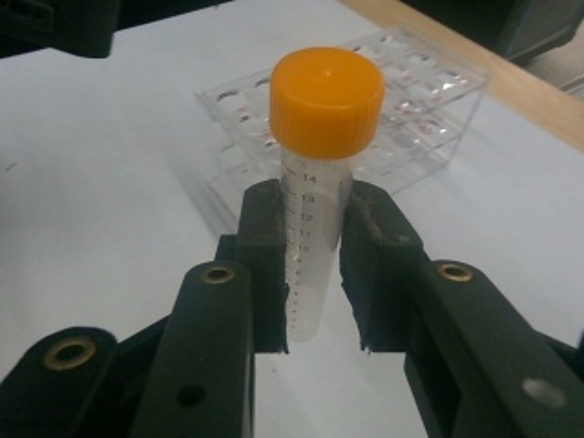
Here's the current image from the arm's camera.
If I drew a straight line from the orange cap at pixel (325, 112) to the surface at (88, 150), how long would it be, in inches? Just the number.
10.8
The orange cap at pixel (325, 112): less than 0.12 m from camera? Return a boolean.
true
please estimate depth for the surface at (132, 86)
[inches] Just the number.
13.2
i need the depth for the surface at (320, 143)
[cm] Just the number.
6.5
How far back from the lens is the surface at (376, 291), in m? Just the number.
0.079
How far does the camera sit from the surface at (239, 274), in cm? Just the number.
7.4
